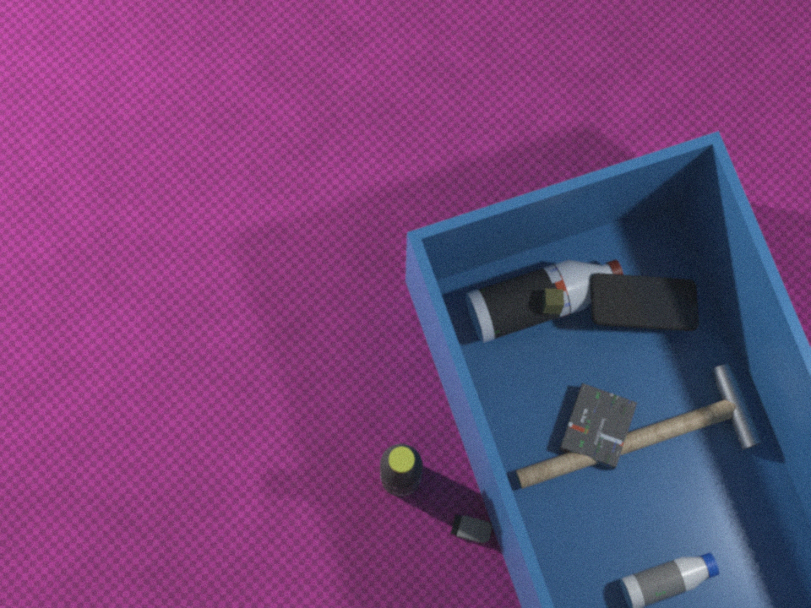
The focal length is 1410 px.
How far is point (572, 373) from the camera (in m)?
1.86
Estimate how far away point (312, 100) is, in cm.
195.4
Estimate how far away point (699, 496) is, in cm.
181.9
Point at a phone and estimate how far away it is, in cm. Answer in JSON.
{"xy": [644, 301], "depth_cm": 182.4}
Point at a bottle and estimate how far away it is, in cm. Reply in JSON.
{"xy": [400, 469], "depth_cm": 166.7}
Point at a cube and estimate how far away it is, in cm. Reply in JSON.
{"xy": [552, 301], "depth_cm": 178.6}
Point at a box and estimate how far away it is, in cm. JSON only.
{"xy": [598, 426], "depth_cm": 181.5}
